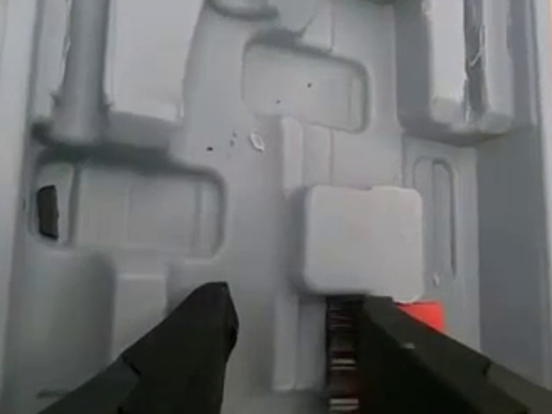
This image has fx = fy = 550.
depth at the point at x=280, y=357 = 0.10 m.
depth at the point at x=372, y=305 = 0.10 m.
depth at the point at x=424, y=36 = 0.11 m.
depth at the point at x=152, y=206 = 0.10 m.
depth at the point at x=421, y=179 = 0.12 m.
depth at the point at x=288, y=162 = 0.11 m.
